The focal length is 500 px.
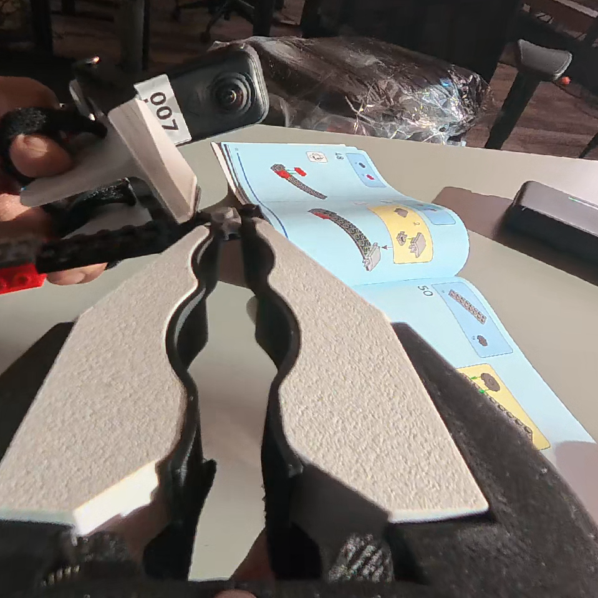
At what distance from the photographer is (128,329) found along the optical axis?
0.091 metres

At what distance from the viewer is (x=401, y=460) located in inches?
2.96

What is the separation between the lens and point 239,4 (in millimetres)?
3155

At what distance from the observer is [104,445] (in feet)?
0.231

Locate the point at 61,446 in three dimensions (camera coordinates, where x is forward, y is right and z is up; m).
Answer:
(0.069, -0.034, -0.021)

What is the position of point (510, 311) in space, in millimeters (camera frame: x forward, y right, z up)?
(337, 129, -7)

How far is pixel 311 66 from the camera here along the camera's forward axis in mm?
887

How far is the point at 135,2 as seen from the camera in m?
1.414

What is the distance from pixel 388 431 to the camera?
7.9 cm

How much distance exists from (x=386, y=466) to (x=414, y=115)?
88.8 cm

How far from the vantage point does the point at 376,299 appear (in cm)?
30.8

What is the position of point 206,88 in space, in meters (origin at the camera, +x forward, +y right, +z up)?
(0.273, -0.054, 0.119)

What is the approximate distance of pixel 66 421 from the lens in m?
0.073
